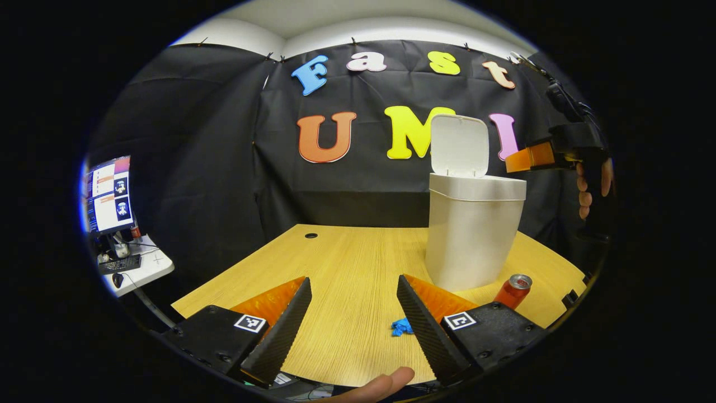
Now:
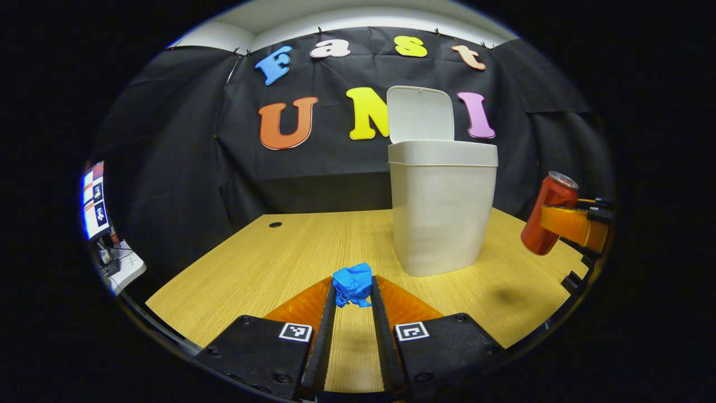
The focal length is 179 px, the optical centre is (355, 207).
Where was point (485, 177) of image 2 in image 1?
[515, 209]
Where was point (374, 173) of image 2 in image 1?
[410, 193]
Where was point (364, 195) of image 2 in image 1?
[398, 212]
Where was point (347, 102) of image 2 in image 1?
[385, 120]
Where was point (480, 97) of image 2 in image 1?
[510, 119]
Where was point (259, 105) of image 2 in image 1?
[298, 115]
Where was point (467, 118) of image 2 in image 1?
[498, 141]
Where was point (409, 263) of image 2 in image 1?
[440, 279]
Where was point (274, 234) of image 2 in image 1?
[311, 245]
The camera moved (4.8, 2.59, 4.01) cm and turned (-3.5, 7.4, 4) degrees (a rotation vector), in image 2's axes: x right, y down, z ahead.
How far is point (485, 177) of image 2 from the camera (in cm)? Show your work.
Same point in image 1: (515, 209)
Lens distortion: too large to triangulate
Depth: about 24.2 cm
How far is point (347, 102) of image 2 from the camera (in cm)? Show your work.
Same point in image 1: (385, 120)
Lens distortion: too large to triangulate
Depth: about 65.5 cm
